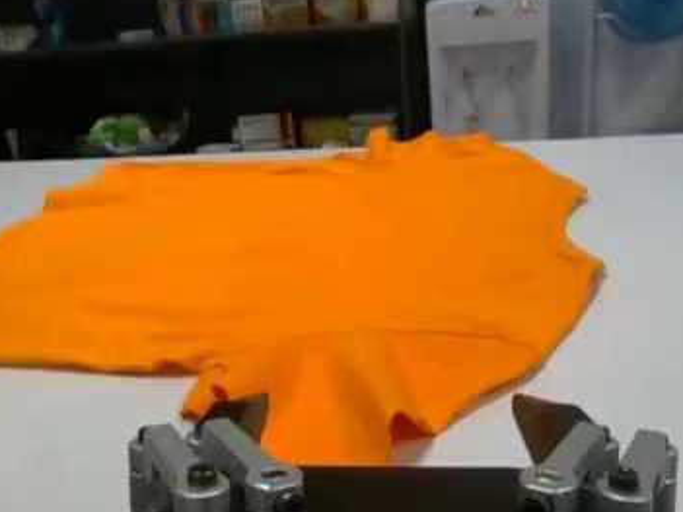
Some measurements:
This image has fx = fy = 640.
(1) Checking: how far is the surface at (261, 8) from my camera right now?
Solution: around 194.4 cm
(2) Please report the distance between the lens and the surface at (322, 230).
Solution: around 55.1 cm
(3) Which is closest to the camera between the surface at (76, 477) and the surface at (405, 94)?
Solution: the surface at (76, 477)
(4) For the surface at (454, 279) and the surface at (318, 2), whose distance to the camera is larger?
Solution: the surface at (318, 2)
